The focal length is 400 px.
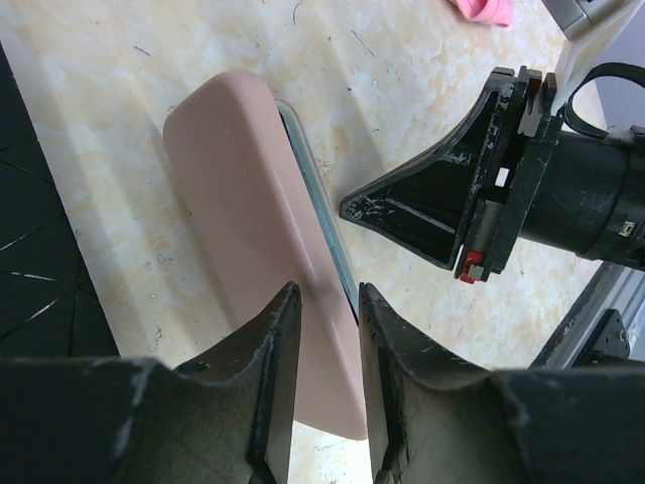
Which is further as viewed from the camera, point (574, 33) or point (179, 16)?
point (179, 16)

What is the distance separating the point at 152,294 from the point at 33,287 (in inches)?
2.37

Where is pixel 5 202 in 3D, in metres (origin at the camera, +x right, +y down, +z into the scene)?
(-0.112, -0.014, 0.136)

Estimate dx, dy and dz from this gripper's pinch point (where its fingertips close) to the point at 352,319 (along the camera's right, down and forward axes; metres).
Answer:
(0.009, 0.012, 0.010)

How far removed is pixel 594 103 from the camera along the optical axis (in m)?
0.497

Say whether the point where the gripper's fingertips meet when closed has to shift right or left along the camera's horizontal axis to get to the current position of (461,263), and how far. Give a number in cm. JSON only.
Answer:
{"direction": "right", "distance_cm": 6.9}

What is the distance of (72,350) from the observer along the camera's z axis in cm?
14.5

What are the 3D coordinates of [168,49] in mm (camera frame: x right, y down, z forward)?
(-83, -101, 205)

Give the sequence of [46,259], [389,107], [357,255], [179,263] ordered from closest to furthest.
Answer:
[46,259]
[179,263]
[357,255]
[389,107]

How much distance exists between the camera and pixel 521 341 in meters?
0.380

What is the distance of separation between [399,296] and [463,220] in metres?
0.103

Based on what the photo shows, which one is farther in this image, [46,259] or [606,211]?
[606,211]

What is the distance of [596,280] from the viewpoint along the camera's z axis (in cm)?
48.0

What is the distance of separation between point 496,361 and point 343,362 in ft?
0.842

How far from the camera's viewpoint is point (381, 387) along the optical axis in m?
0.081

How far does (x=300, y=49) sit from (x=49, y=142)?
0.154m

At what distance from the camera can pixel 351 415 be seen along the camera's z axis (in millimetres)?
162

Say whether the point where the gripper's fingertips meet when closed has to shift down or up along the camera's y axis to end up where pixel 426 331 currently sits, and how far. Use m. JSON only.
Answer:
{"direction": "down", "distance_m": 0.050}

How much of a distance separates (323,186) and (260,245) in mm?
106

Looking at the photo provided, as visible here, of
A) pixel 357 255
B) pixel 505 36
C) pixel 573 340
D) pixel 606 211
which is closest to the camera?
pixel 606 211

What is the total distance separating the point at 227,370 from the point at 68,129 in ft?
0.539

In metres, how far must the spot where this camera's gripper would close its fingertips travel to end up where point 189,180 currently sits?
0.079

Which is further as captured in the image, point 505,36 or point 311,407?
point 505,36

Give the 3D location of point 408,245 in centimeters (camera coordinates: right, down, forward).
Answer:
(4.8, 0.2, 23.2)

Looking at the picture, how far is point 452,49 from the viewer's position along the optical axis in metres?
0.338

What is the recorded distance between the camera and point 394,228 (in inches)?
9.32

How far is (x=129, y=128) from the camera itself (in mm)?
192
